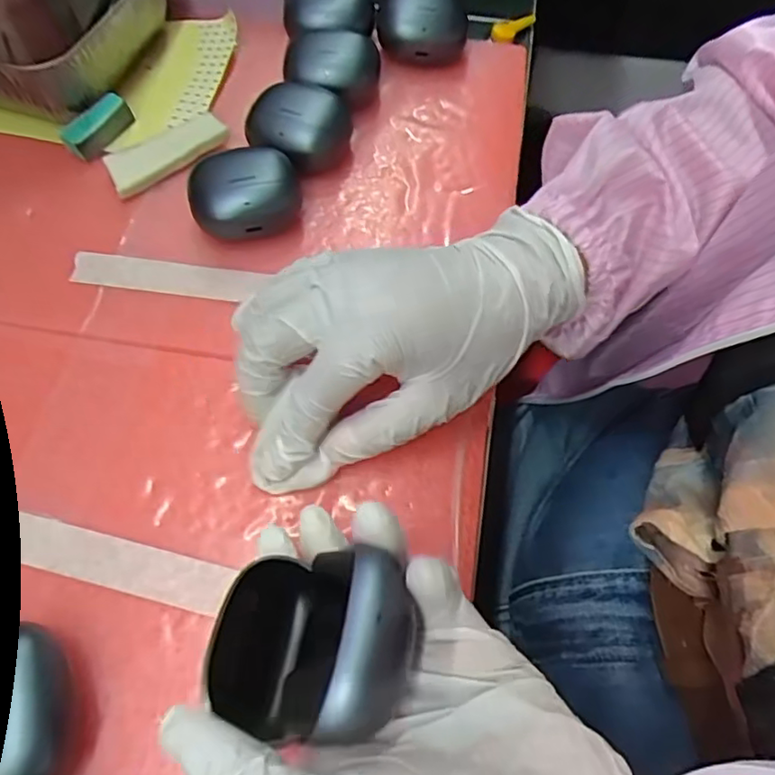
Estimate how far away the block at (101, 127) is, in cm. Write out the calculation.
Endpoints: (70, 150), (128, 105)
Real size: about 4.1 cm
Size in the image = sqrt((128 - 70)^2 + (150 - 105)^2) = 73 px
Focal length: about 600 px
Depth = focal length * real size / size in the image = 600 * 4.1 / 73 = 33.7 cm
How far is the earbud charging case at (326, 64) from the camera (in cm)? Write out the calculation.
Endpoints: (283, 68), (380, 68)
Real size: about 5.8 cm
Size in the image = 380 - 283 = 97 px
Depth = focal length * real size / size in the image = 600 * 5.8 / 97 = 35.9 cm
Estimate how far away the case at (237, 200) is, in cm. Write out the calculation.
Endpoints: (186, 194), (301, 194)
Real size: about 6.0 cm
Size in the image = 301 - 186 = 115 px
Depth = focal length * real size / size in the image = 600 * 6.0 / 115 = 31.3 cm
